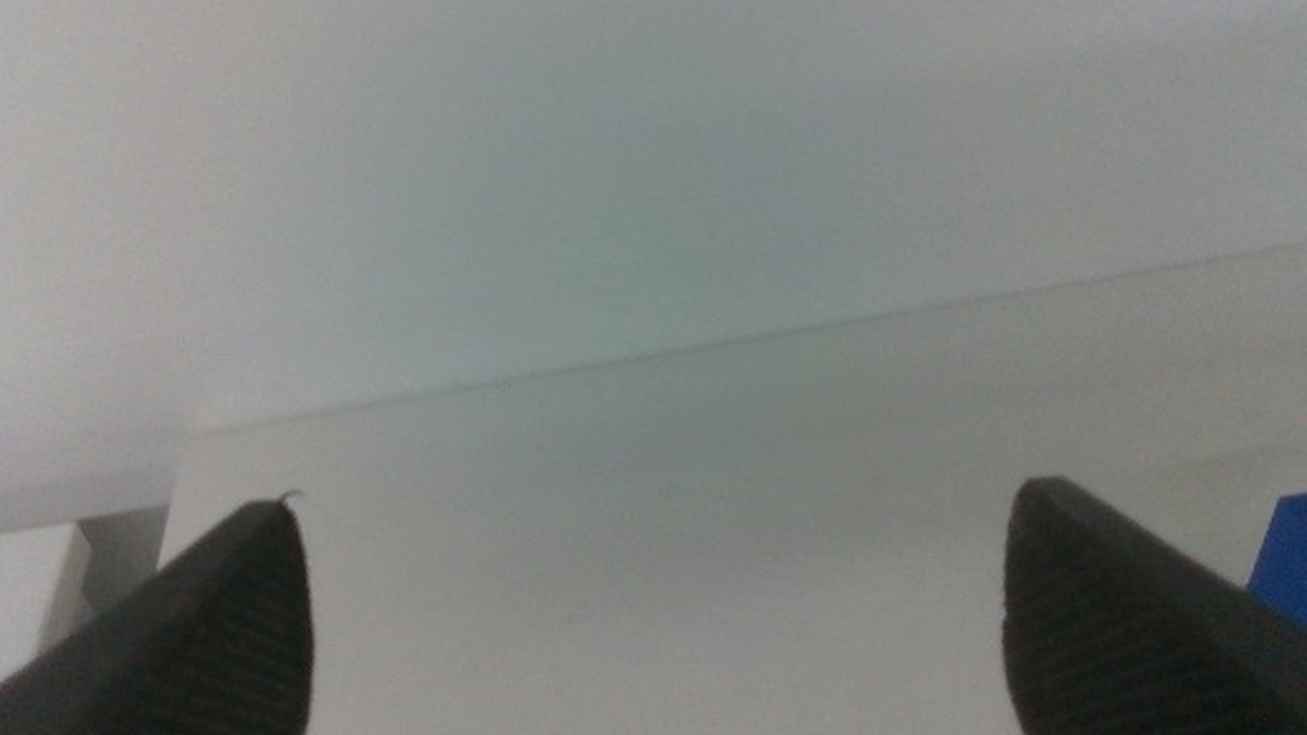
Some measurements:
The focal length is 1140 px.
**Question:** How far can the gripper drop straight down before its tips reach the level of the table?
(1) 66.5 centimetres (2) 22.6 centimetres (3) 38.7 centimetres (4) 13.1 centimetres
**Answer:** 3

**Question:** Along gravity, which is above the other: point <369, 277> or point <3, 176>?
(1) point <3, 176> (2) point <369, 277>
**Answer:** 1

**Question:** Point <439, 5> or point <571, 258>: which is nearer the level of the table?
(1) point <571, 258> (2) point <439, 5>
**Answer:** 1

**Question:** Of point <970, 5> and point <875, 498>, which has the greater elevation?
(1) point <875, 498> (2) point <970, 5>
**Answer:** 2

